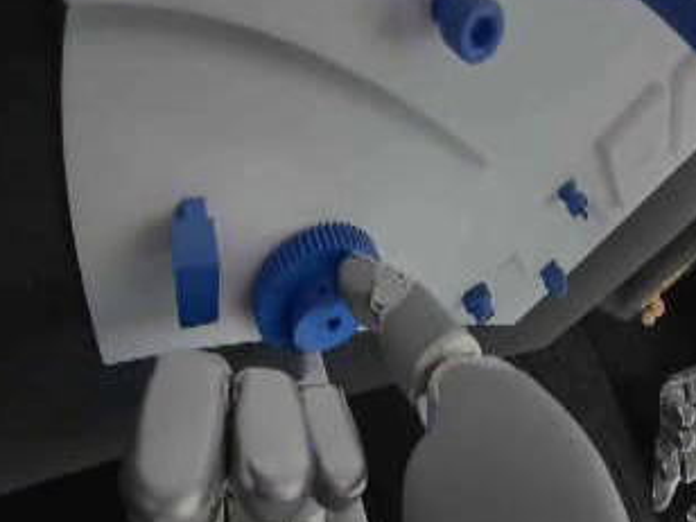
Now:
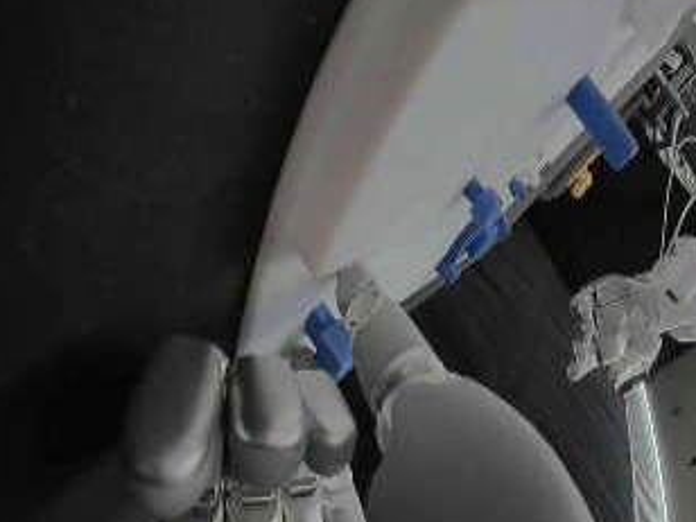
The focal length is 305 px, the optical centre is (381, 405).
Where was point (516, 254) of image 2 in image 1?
[578, 374]
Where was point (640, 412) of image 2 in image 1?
out of view
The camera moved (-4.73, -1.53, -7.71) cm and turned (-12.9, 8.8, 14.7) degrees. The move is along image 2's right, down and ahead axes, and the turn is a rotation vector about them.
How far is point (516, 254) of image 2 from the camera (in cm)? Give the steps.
Match in image 1: (578, 374)
Lens distortion: too large to triangulate
Depth by eye ≈ 184.0 cm
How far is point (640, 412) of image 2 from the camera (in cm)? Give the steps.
Match in image 1: out of view, so can't triangulate
Depth by eye ≈ 208.2 cm
